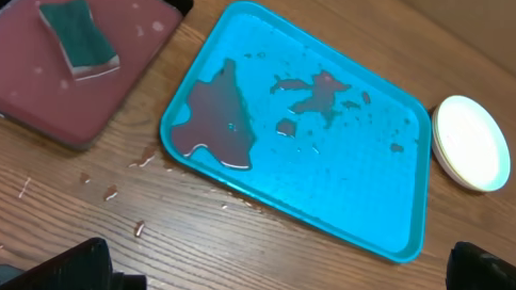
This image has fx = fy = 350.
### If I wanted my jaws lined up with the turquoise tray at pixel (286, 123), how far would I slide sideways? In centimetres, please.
right: 1.0 cm

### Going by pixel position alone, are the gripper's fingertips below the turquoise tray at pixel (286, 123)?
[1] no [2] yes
2

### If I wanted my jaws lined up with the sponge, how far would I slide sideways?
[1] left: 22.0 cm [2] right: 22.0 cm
1

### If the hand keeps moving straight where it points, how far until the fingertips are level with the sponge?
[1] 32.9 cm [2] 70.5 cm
1

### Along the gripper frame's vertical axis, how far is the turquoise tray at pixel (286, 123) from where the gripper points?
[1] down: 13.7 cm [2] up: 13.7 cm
1

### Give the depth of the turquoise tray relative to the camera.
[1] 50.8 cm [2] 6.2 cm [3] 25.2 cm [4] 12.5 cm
1

